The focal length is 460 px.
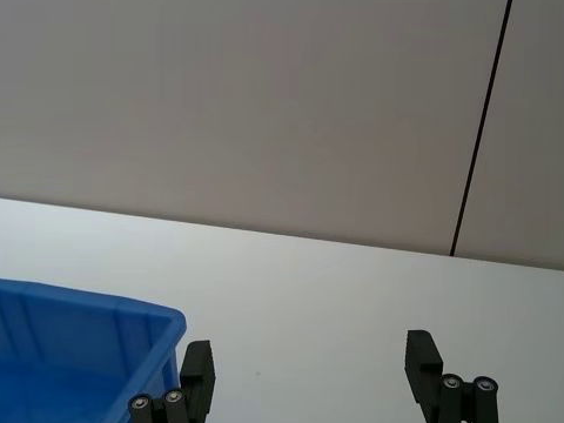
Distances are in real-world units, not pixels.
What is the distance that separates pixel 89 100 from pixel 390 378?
43.9cm

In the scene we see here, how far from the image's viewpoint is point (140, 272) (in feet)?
1.578

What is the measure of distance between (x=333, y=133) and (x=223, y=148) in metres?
0.125

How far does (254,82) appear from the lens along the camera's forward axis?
0.487 meters

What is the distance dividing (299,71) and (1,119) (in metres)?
0.375

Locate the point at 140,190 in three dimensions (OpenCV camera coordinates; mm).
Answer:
(-174, -25, 578)

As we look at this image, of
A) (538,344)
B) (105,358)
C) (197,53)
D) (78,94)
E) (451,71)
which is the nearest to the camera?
(105,358)

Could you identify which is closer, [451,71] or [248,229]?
[451,71]

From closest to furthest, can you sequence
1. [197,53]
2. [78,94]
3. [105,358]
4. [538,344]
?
[105,358] < [538,344] < [197,53] < [78,94]

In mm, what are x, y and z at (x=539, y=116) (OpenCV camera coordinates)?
(246, -90, 435)

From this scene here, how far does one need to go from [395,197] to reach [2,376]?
1.300ft

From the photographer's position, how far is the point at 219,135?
1.715ft

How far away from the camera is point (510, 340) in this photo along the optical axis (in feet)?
1.312

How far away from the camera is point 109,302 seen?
12.82 inches

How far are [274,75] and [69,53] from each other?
231 mm

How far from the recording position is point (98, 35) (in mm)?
503

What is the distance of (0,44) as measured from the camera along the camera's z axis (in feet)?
1.748

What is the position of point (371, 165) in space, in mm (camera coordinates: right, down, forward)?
(97, -50, 496)

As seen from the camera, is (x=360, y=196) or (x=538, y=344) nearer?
(x=538, y=344)

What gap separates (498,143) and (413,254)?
14.7 centimetres

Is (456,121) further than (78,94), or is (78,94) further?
(78,94)

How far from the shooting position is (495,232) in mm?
496

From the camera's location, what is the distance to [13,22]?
0.518m
